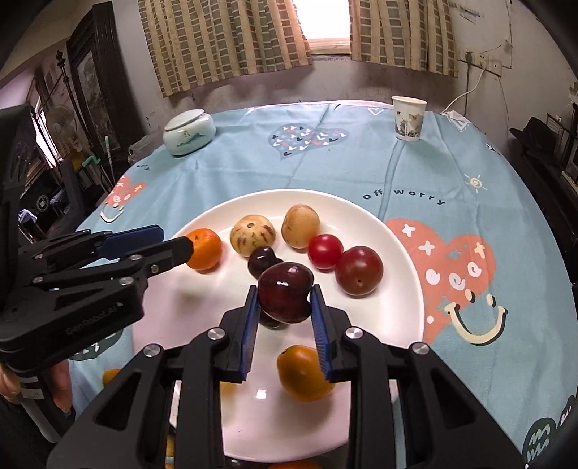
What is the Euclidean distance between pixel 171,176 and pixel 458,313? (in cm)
51.4 cm
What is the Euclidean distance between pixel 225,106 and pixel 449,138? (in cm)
114.0 cm
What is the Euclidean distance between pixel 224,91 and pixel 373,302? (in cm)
126.7 cm
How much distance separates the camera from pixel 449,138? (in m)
0.346 m
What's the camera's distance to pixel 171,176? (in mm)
409 mm
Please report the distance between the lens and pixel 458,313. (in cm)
14.8 cm
